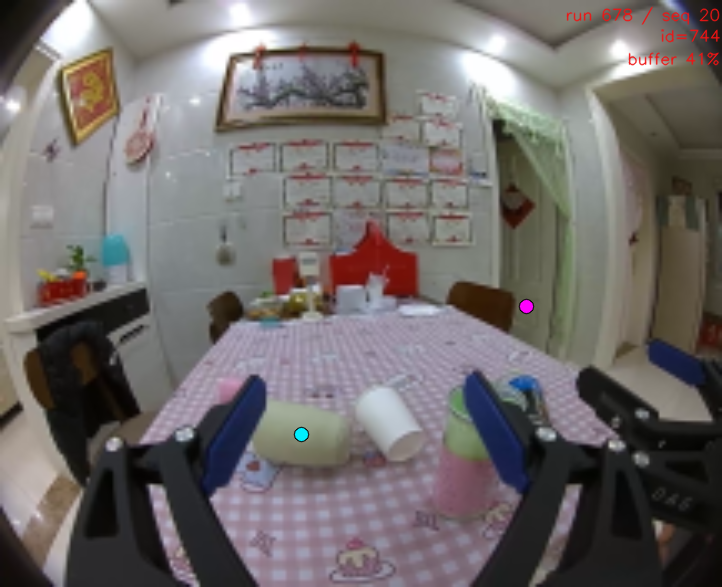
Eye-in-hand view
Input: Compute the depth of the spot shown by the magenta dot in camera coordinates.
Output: 223.8cm
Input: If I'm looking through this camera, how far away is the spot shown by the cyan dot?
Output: 27.5cm
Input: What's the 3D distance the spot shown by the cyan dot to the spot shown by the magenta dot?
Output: 251.0cm
